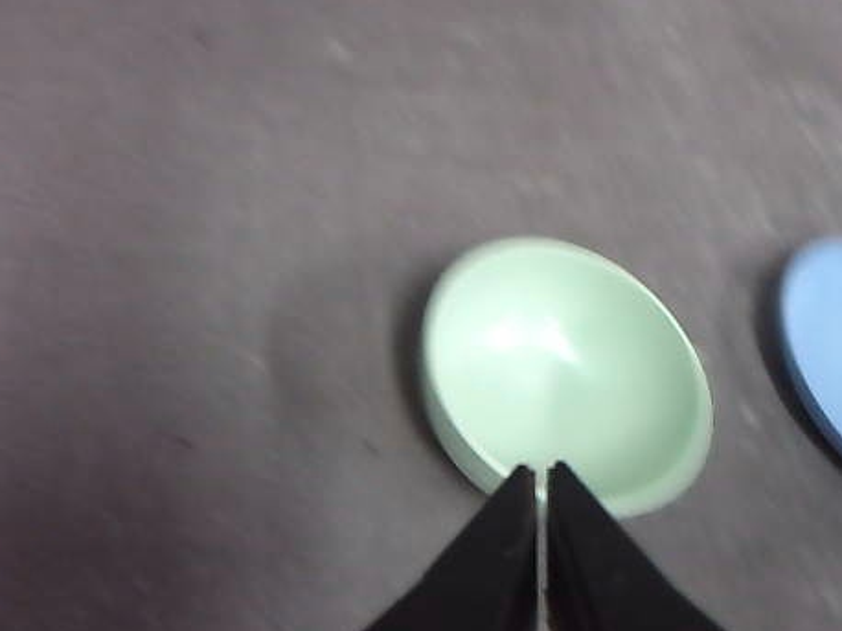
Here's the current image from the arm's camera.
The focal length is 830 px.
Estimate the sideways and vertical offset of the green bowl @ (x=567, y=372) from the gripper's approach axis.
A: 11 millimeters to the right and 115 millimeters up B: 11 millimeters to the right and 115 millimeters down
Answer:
B
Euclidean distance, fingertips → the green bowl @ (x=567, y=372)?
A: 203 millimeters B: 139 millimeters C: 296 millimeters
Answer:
C
